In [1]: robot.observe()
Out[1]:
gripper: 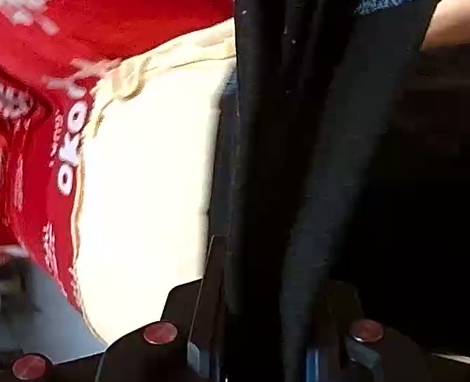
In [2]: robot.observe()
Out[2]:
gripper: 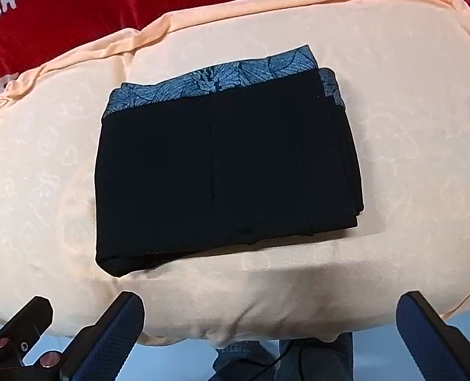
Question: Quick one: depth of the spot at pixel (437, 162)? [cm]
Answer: 30.1 cm

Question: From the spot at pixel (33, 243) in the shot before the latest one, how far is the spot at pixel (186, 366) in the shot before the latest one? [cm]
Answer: 122.5 cm

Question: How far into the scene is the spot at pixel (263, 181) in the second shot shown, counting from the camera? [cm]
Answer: 27.2 cm

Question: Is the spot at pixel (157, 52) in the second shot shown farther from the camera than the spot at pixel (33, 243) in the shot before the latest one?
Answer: no

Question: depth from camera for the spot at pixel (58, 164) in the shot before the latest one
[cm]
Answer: 94.7 cm

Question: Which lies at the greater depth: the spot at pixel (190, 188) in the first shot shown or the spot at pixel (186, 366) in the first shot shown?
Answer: the spot at pixel (190, 188) in the first shot shown

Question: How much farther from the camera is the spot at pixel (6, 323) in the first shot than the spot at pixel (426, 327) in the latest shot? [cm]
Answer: 366.3 cm

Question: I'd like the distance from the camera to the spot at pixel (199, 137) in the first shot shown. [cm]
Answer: 48.1 cm

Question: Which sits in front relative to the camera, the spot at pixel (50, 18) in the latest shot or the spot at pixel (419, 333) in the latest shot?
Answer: the spot at pixel (419, 333) in the latest shot

